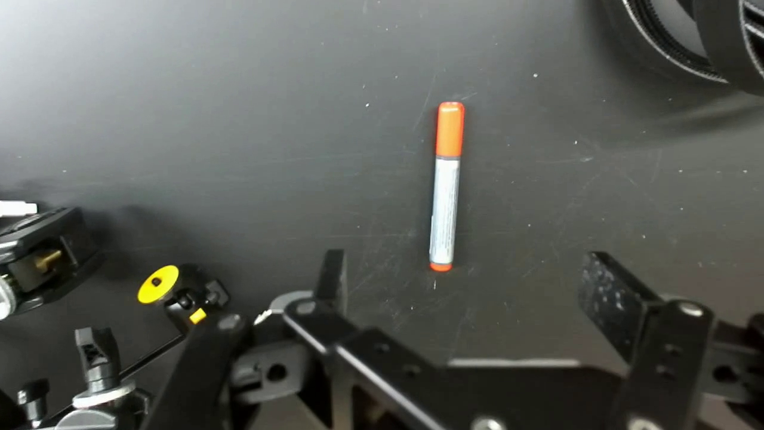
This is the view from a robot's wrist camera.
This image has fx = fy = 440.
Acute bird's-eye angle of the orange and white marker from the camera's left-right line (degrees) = 89
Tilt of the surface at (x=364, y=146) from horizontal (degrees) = 0
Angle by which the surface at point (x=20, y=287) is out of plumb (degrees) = 7
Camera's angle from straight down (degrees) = 21
